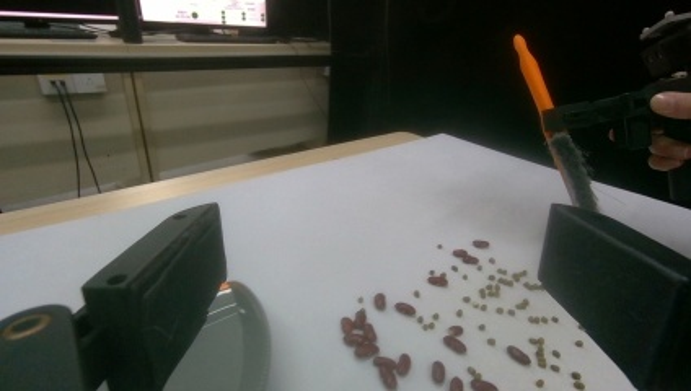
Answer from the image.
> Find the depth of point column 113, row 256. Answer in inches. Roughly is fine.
12in, roughly.
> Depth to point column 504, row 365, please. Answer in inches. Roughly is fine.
Maybe 9in.
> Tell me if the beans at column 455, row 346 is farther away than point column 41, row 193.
No
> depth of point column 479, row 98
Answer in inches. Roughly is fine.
Roughly 41in.
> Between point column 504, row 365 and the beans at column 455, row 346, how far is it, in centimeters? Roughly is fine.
It's about 3cm.
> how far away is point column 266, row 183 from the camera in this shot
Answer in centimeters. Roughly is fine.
Around 46cm.
